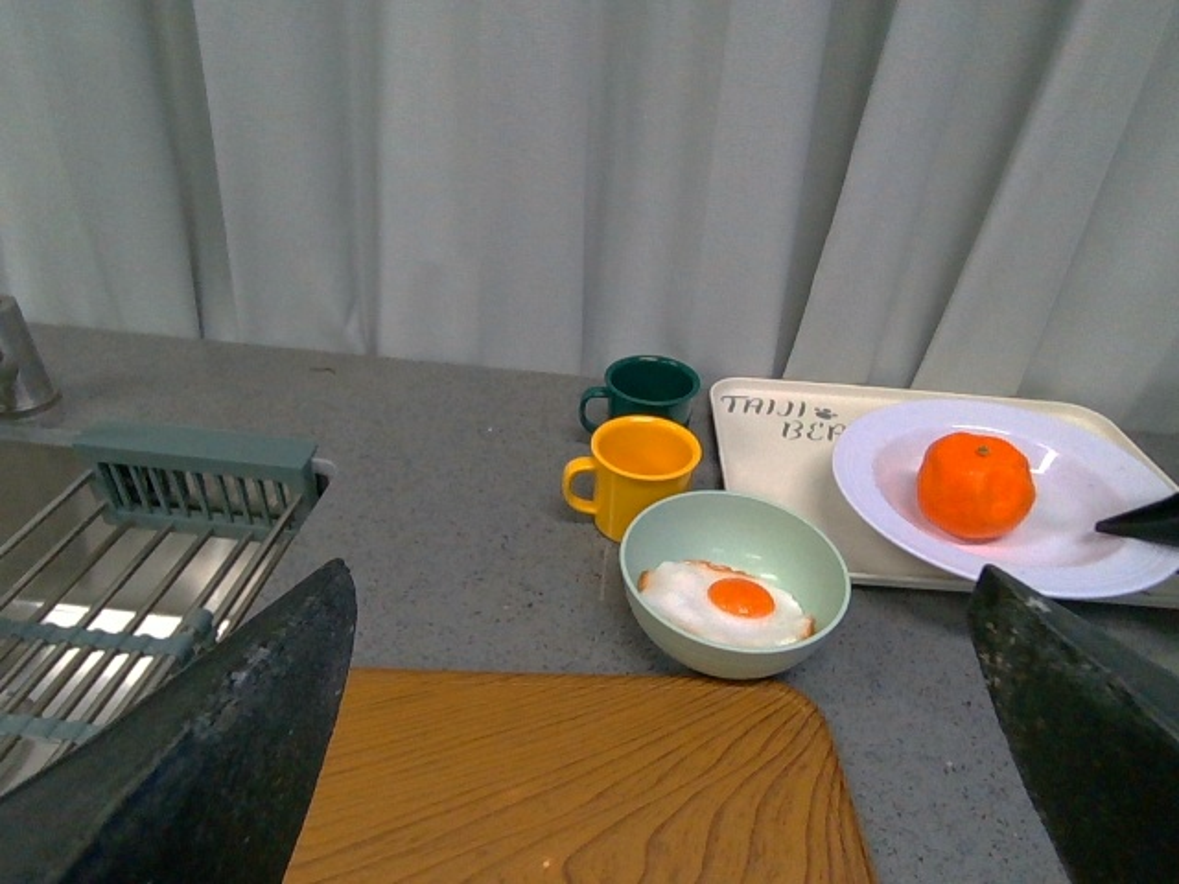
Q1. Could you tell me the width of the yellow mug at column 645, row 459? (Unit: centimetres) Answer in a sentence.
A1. The yellow mug at column 645, row 459 is approximately 9.0 cm in width.

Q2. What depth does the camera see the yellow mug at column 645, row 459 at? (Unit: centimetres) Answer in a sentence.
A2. The range from the camera to the yellow mug at column 645, row 459 is 52.9 cm.

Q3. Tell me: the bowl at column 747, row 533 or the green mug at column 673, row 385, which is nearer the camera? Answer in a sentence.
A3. Of the bowl at column 747, row 533 and the green mug at column 673, row 385, the lower depth value goes to the bowl.

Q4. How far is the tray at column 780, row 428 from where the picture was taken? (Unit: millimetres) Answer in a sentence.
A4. Looking through the camera, the tray at column 780, row 428 is about 660 mm away.

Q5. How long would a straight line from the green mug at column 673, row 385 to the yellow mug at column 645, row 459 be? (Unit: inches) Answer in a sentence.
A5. The Euclidean distance from the green mug at column 673, row 385 to the yellow mug at column 645, row 459 measures 4.0 in.

